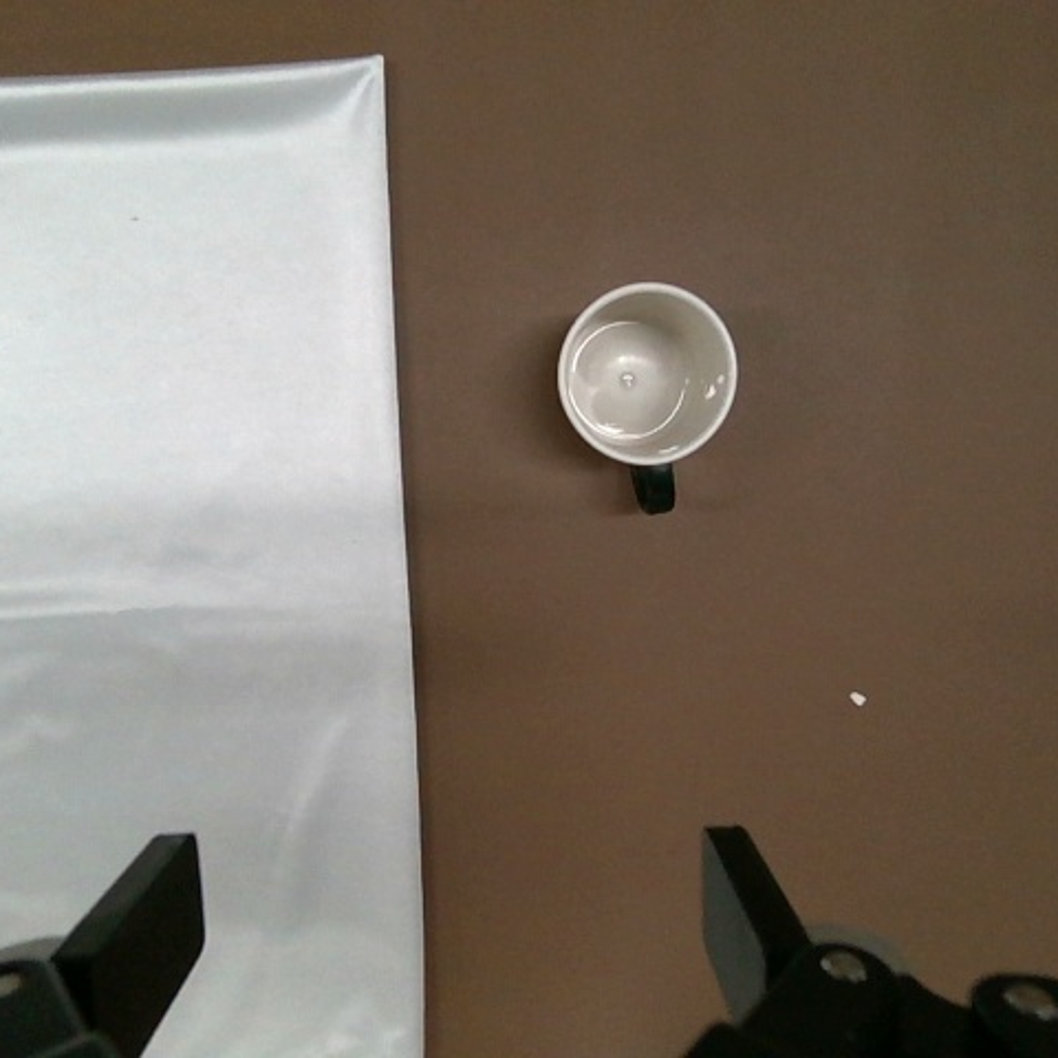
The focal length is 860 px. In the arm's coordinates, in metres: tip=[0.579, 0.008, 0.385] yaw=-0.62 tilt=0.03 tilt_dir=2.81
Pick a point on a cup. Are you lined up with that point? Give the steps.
Cup: at (649, 369)
Going straight down, the gripper lands at: (506, 549)
Offset right in the image ≈ 0.090 m
Offset up in the image ≈ 0.113 m
Image right, in the arm's axes = (cos(yaw), sin(yaw)) = (cos(-0.62), sin(-0.62)) = (0.814, -0.581)
Image up, in the arm's axes = (-sin(yaw), cos(yaw)) = (0.581, 0.814)
Move = offset right · image right + offset up · image up = 0.090 · (0.814, -0.581) + 0.113 · (0.581, 0.814) = (0.139, 0.040) m
New position = tip + move = (0.579, 0.008) + (0.139, 0.040) = (0.718, 0.048) m
Distance to move = √(0.139² + 0.040²) = 0.145 m
Lined up (within 0.02 m)? 0.145 ≥ 0.02, so no
